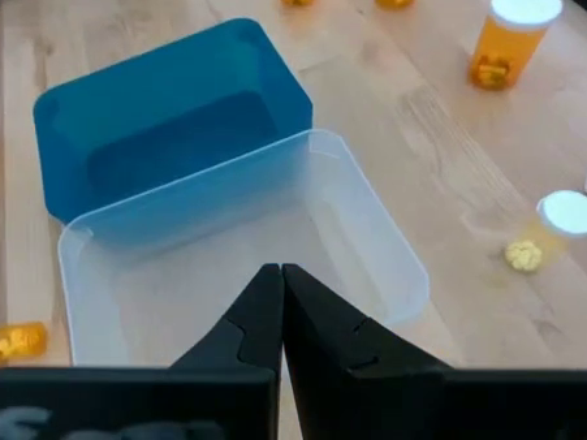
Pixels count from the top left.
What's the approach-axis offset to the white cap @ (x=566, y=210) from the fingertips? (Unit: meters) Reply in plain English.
0.109m.
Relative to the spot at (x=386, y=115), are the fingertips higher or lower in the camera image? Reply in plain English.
The fingertips are lower in the camera image.
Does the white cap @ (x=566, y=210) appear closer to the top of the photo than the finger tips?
Yes.
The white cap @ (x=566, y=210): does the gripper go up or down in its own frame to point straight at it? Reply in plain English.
Shift down.
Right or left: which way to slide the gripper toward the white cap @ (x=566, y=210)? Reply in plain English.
That's right.
